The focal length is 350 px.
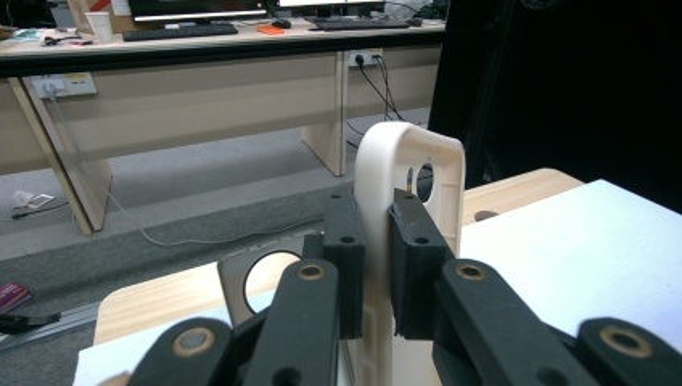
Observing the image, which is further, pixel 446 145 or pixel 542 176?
pixel 542 176

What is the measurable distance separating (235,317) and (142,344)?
18.2cm

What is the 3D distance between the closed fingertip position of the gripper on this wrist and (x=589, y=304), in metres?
0.407

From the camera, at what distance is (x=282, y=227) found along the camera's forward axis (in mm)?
1577

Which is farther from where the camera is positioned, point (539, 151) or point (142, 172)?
point (142, 172)

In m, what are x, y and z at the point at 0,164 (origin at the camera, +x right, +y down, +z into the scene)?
(-1.259, -0.107, 1.285)

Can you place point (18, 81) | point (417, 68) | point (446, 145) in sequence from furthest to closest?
point (417, 68) → point (18, 81) → point (446, 145)

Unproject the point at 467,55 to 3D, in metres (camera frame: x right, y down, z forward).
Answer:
(0.496, -0.541, 1.361)

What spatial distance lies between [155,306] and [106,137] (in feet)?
4.148

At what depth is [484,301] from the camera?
0.202 feet

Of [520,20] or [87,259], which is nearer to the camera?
[520,20]

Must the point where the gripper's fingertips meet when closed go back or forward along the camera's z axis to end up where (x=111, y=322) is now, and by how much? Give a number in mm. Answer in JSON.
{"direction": "forward", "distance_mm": 279}

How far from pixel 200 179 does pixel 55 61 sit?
1.104 meters

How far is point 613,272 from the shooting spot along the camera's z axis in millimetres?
432

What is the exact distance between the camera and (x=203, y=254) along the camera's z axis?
1.425 meters

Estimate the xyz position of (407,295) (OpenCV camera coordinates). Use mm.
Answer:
(15, 23, 80)

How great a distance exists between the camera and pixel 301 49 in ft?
3.591

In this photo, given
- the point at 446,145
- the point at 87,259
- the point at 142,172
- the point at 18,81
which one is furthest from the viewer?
the point at 142,172

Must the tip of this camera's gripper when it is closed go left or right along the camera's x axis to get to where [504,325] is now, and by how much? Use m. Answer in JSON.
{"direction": "right", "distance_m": 0.017}

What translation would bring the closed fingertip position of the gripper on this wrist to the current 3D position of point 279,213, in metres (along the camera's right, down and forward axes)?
(-0.304, 0.086, 1.559)

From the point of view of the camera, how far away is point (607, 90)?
1.030m

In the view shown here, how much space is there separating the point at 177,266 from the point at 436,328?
147.9 centimetres

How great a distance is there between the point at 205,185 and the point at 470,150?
53.45 inches

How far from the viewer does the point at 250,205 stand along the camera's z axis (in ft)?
5.653

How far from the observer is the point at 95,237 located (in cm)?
151.8

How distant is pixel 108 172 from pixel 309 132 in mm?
1139

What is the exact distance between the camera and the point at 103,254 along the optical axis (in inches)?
56.02
